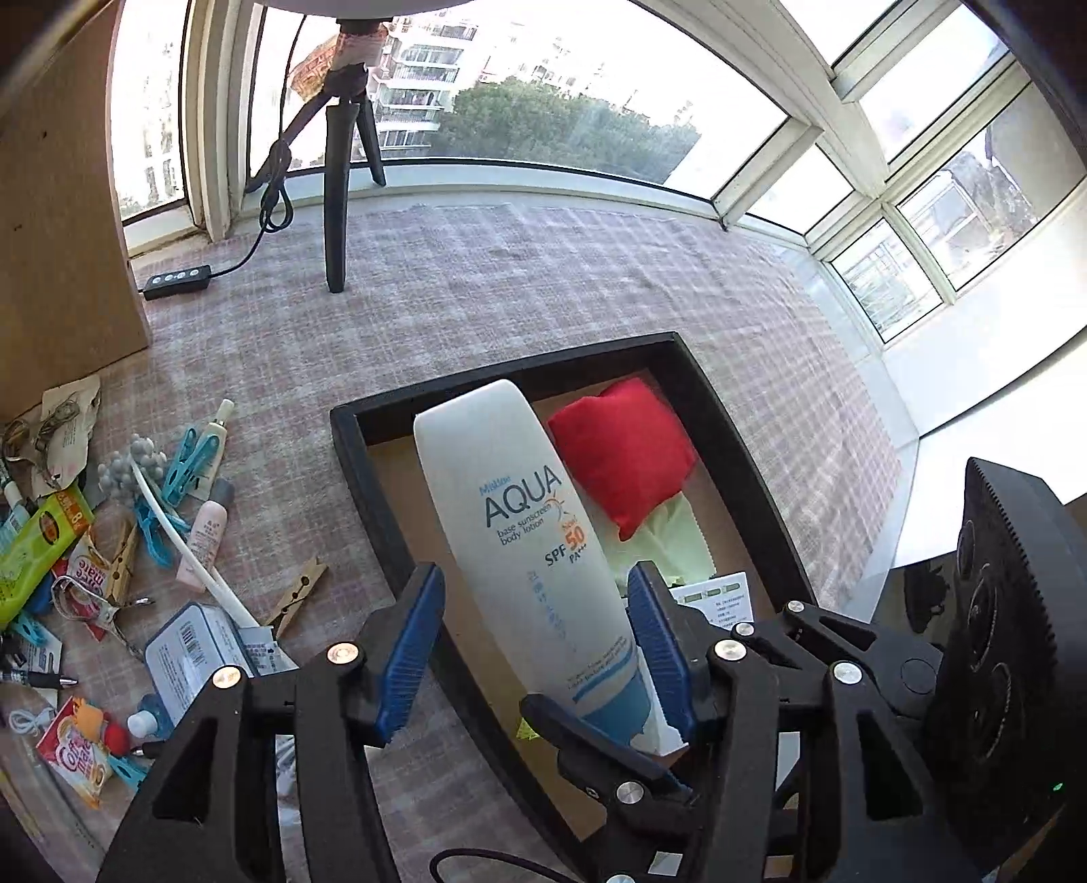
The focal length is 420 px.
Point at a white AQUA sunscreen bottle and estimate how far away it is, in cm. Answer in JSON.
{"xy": [515, 522], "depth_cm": 12.2}
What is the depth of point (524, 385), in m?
0.30
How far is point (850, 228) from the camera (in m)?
0.93
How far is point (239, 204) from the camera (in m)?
0.26
